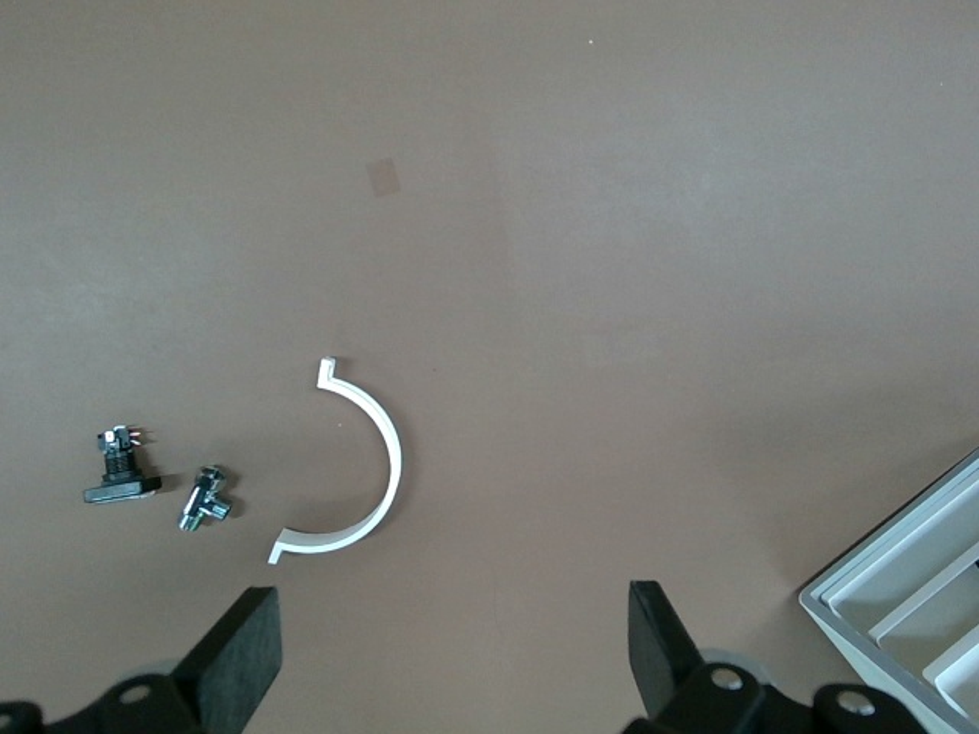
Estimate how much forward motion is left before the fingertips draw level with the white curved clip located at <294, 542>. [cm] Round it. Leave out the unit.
36

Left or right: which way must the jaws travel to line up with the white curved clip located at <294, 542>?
left

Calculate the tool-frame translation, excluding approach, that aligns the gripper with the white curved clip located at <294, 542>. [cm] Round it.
left 17, then down 12

